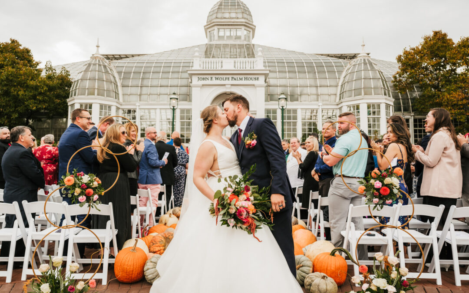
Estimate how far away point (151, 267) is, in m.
3.92
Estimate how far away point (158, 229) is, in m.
5.32
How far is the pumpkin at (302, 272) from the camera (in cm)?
388.5
